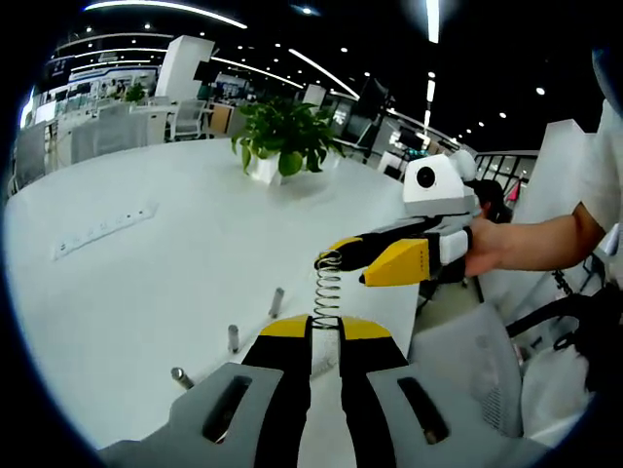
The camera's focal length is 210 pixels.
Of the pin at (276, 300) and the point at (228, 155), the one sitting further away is the point at (228, 155).
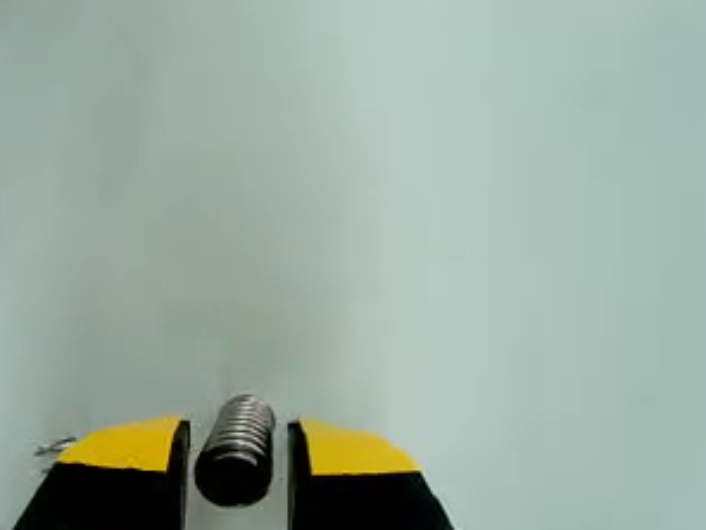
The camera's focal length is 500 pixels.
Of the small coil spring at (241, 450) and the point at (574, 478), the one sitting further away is the point at (574, 478).
